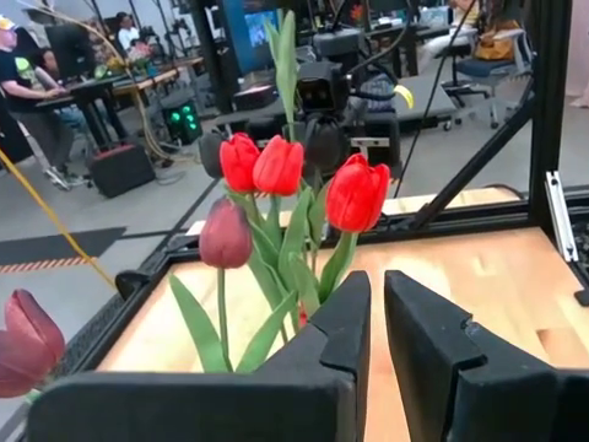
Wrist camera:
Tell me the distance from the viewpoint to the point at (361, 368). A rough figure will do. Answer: 7 cm
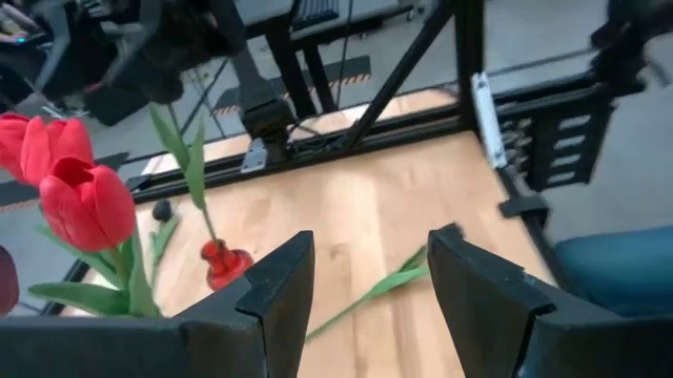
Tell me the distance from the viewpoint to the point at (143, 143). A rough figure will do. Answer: 316 cm
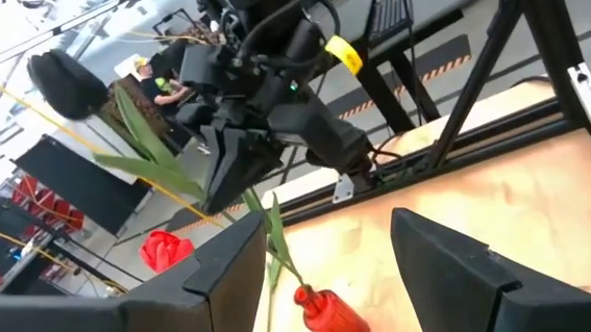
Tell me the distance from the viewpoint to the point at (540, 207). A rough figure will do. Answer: 45 cm
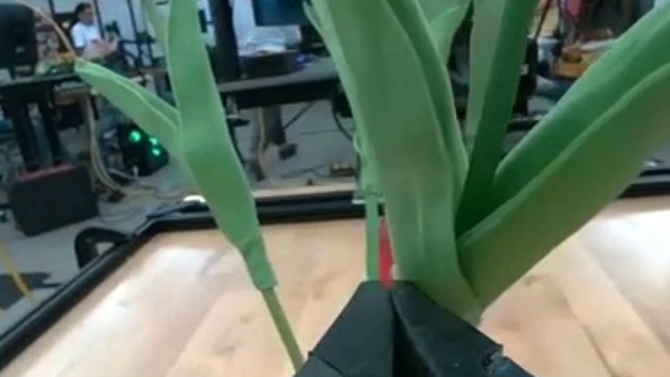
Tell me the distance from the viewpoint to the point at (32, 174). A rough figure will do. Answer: 402 cm
